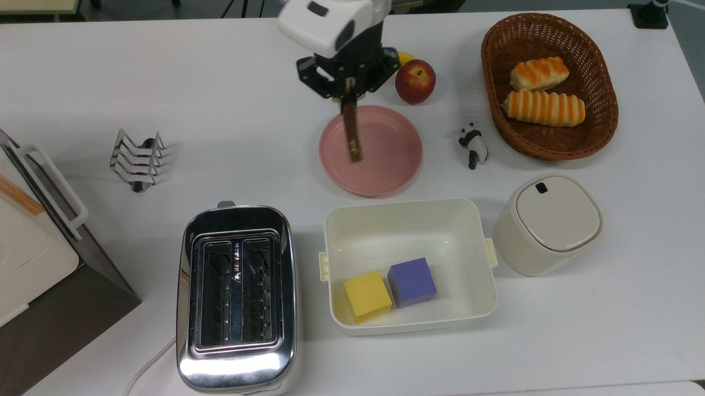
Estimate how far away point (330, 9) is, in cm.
46.8
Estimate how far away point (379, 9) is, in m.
0.491
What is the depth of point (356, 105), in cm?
67.0
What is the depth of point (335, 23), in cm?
46.4
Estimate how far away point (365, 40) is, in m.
0.529
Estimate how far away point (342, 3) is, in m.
0.467
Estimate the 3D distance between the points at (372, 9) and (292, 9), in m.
0.077
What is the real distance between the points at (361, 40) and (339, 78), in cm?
8.2
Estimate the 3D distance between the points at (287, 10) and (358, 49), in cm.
9.6
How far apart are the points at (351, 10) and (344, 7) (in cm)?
0.7
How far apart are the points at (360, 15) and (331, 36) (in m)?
0.039
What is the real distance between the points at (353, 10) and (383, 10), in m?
0.046
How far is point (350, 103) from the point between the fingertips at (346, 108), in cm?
1.7
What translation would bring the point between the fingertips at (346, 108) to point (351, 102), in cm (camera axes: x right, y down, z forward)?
0.7, -0.4, -2.4
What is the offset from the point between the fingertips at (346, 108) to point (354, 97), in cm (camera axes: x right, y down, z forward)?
1.2, -0.8, -3.8
